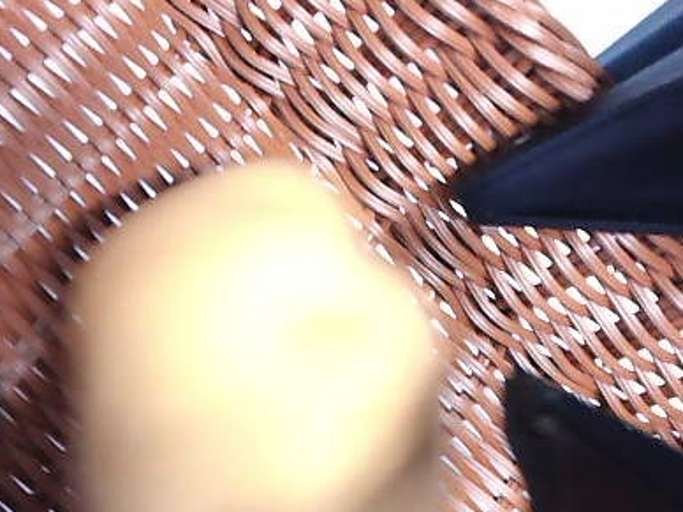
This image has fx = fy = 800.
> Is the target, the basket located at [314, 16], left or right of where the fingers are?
Right.
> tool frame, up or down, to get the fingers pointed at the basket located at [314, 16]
Up.
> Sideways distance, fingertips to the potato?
Right by 0.001 metres.
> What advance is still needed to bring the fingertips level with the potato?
0.021 metres.
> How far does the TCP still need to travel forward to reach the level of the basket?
0.091 metres.
